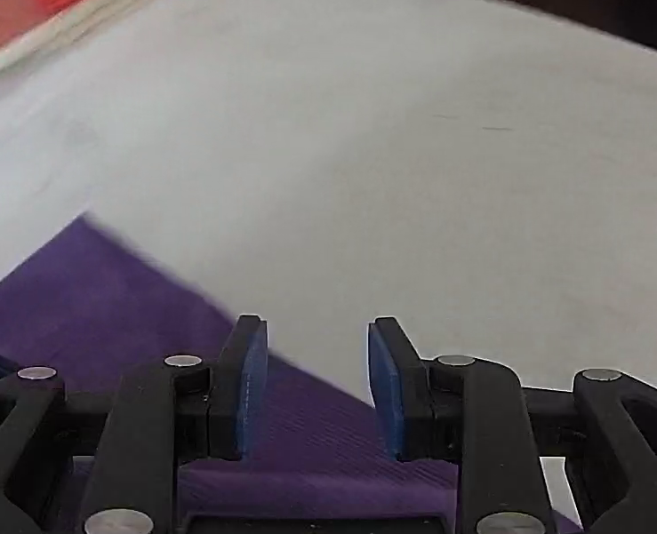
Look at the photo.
Which object lies further away from the lens, the towel @ <126, 304> or the point at <511, 332>?
the towel @ <126, 304>
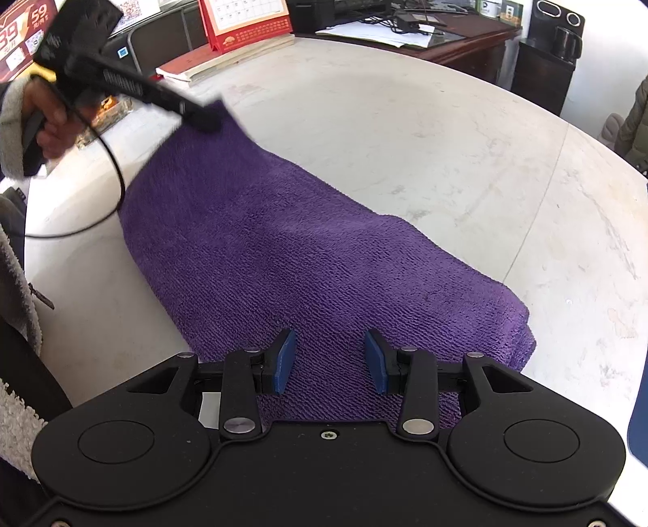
Which object lies further away from the lens, the purple towel @ <304, 243> or the white marble table @ <425, 134>?
the white marble table
